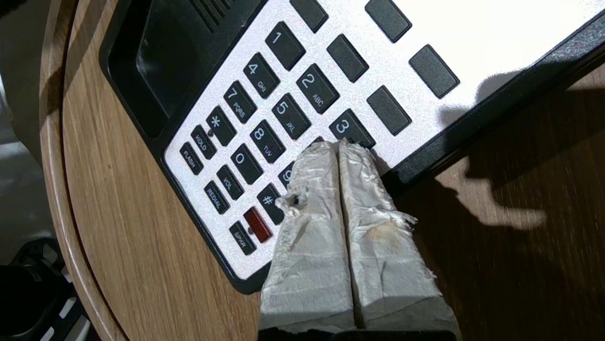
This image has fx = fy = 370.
1. From where this photo was taken, how far away is point (335, 49) in inches?
4.7 inches
2. is point (600, 229) nearer to camera compared to point (142, 187)
Yes
3. Depth of the keypad at (279, 118) from the viewer in inches?
5.4 inches
4. How much distance separates the camera from point (206, 331) in inches?
9.2 inches
5. Estimate the distance that separates point (263, 185) and the keypad at (279, 118). In inches, please.
1.2 inches
